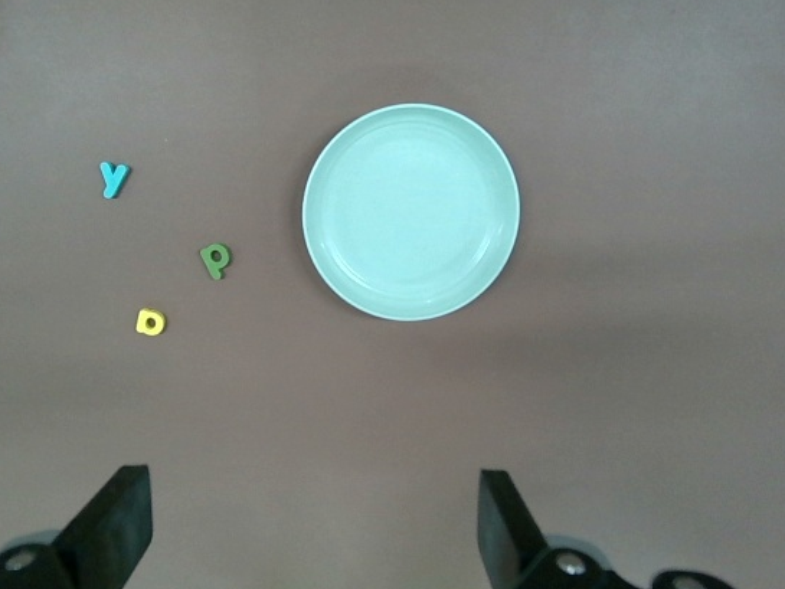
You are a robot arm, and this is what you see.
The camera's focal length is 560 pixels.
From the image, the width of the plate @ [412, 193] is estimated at 19.8 cm.
